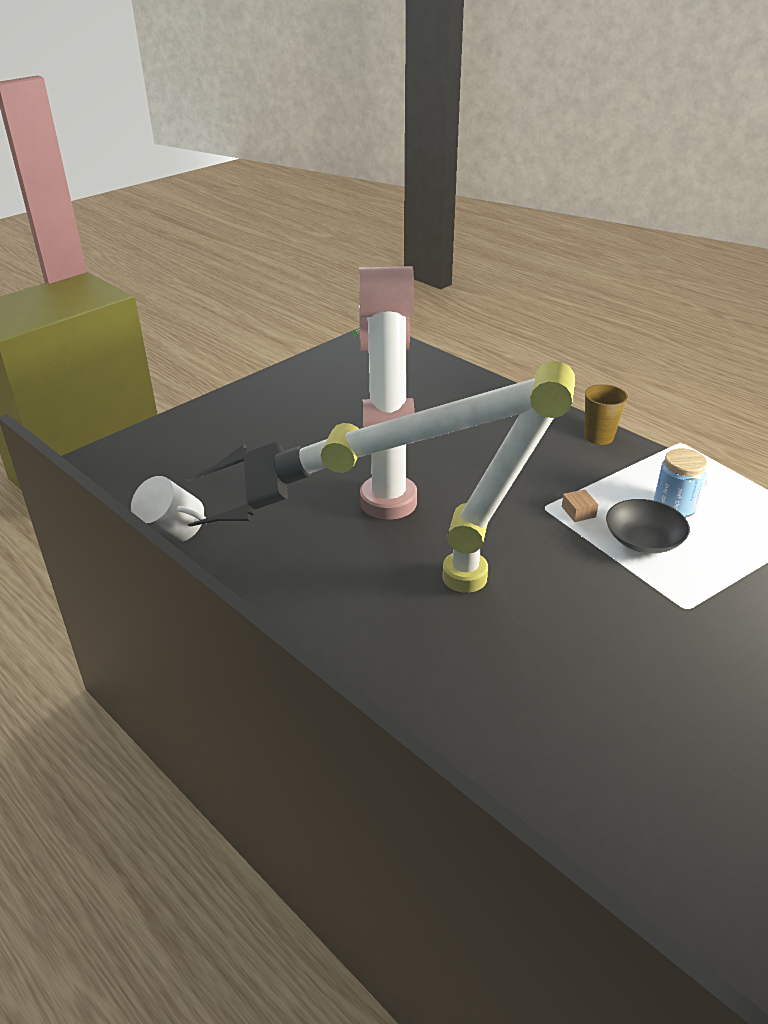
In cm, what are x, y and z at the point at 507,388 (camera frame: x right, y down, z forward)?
(17.9, -17.9, 125.0)

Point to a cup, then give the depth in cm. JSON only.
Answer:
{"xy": [603, 412], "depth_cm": 175.6}

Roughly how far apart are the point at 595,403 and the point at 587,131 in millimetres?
3490

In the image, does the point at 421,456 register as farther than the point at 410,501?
Yes

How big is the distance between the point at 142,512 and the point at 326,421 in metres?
0.534

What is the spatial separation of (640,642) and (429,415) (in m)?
0.488

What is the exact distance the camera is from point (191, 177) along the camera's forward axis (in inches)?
218.98

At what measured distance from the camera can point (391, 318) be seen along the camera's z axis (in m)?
1.443

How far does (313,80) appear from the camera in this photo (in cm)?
531.0

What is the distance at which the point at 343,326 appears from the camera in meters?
3.791

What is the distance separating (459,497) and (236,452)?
439 millimetres

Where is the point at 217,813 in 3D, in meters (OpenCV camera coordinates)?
(-0.343, 0.621, 1.778)

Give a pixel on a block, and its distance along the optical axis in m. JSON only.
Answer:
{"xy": [579, 505], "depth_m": 1.595}

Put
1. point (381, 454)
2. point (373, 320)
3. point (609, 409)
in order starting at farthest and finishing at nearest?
point (609, 409) → point (381, 454) → point (373, 320)

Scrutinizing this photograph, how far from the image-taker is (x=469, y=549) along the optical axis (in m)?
1.399

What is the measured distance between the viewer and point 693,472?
1544mm

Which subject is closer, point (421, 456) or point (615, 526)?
point (615, 526)

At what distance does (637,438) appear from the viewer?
6.013 ft

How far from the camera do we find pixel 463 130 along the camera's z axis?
499.5 centimetres
